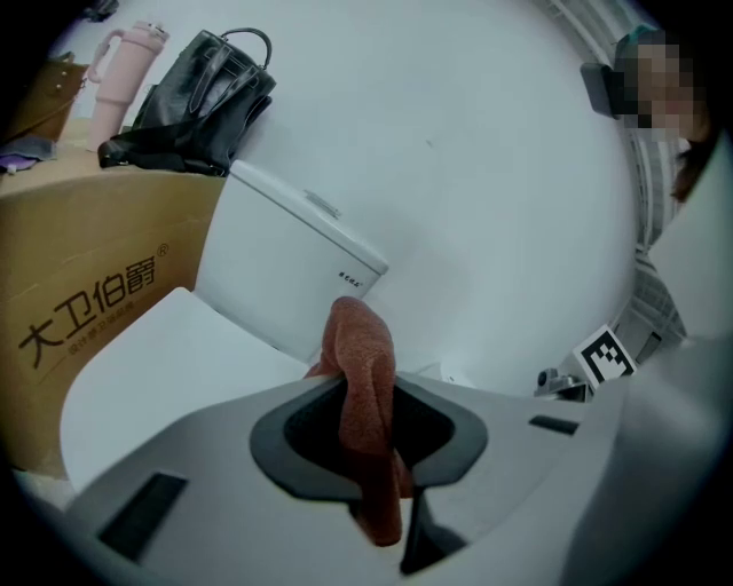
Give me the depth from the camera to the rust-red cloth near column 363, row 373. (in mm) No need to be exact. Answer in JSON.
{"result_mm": 87}

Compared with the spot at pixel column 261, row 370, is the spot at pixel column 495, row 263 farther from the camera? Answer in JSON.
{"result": true}

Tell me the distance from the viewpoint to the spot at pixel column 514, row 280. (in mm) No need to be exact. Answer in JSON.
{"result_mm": 577}

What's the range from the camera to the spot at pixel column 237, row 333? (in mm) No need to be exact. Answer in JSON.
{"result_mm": 304}

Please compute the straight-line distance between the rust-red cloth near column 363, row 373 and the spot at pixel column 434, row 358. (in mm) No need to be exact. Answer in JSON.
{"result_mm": 766}

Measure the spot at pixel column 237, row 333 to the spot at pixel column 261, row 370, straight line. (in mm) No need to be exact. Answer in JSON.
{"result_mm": 92}

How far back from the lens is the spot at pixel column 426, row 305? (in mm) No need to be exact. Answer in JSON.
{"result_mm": 607}

